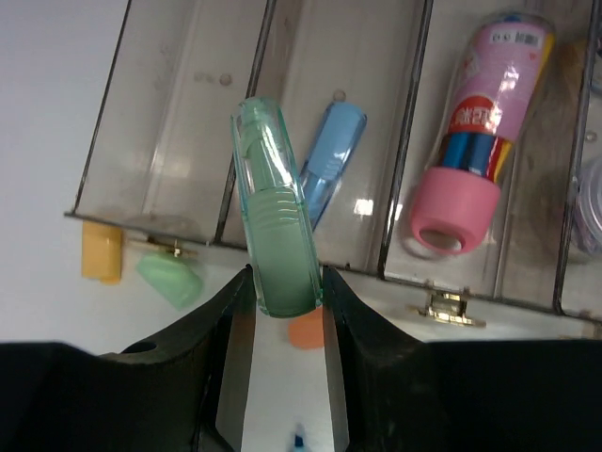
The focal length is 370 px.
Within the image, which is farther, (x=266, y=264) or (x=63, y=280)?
(x=63, y=280)

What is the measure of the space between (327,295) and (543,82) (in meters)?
0.20

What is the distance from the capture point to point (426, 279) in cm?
23.1

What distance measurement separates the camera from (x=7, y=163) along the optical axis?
0.26 metres

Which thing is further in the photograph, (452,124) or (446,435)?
(452,124)

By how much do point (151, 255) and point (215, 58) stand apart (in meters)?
0.14

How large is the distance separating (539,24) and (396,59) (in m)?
0.08

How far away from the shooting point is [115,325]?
24.4 centimetres

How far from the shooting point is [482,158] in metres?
0.20

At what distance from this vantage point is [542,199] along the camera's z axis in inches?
8.26

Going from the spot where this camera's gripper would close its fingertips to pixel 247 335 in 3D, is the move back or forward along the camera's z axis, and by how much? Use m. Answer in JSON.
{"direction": "back", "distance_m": 0.037}

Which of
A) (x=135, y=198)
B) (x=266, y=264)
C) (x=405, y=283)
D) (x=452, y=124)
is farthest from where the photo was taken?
(x=135, y=198)

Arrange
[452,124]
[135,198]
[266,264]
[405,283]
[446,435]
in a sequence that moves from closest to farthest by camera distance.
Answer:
[446,435] < [266,264] < [452,124] < [405,283] < [135,198]

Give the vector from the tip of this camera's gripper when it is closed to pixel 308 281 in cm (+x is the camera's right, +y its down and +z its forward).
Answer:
(0.7, 0.1, -0.4)

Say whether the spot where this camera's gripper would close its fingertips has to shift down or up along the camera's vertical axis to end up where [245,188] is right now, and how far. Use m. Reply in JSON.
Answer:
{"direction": "up", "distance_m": 0.035}

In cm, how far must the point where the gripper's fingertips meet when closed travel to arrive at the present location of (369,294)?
9.8

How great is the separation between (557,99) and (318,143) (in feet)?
0.47

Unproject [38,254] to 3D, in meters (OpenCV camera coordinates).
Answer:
(-0.183, 0.018, 0.254)

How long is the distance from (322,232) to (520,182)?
4.93 inches

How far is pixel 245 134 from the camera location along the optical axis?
150mm

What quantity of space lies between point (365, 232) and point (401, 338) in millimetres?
161

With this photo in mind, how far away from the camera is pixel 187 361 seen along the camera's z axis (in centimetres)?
6.1

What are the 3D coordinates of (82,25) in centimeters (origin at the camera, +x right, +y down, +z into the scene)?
(-16.3, -15.0, 27.2)

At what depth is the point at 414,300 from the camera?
23.0 centimetres

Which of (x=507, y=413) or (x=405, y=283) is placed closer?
(x=507, y=413)

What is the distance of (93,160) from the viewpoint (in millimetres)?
259

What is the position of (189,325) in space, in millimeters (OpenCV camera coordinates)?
(-27, 23, 90)
